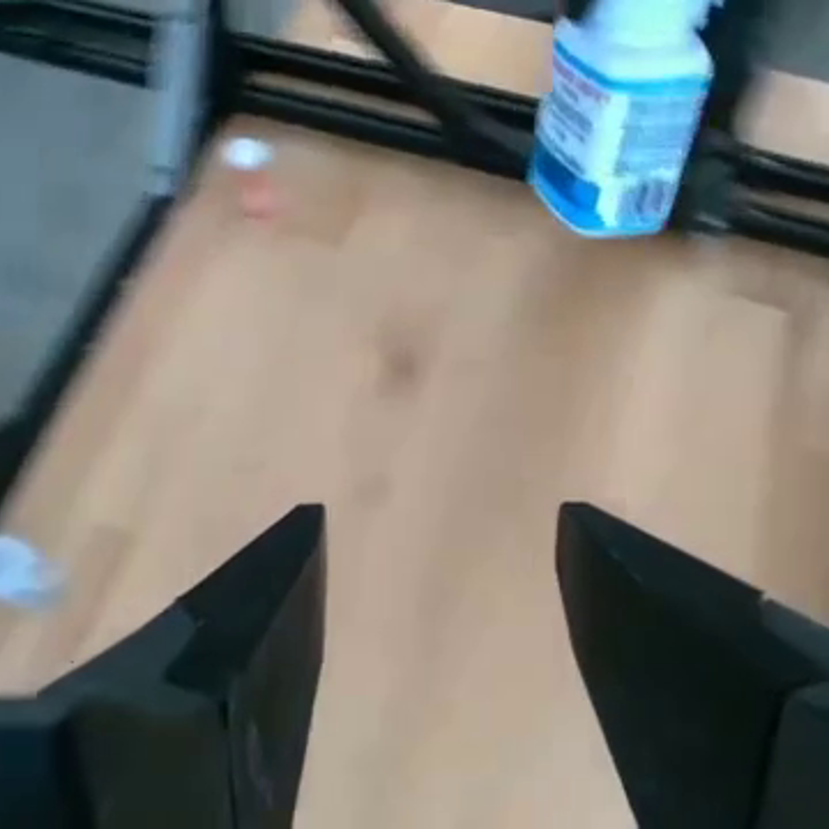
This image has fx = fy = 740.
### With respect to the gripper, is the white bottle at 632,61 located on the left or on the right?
right

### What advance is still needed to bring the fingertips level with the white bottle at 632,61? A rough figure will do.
approximately 6in

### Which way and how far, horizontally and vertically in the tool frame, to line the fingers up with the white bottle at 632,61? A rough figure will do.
right 3in, up 3in

